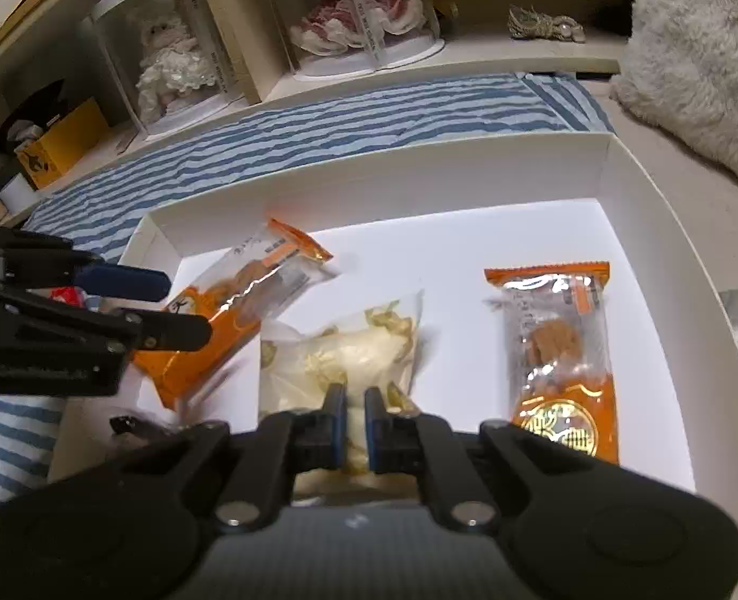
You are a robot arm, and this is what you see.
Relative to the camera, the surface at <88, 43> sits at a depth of 0.53 m.
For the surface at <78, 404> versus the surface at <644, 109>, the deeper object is the surface at <644, 109>.
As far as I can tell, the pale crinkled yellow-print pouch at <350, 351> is 0.16 m from the camera.
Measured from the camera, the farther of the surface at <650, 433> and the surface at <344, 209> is the surface at <344, 209>.
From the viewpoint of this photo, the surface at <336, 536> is 0.05 m away.
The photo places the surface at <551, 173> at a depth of 0.22 m.
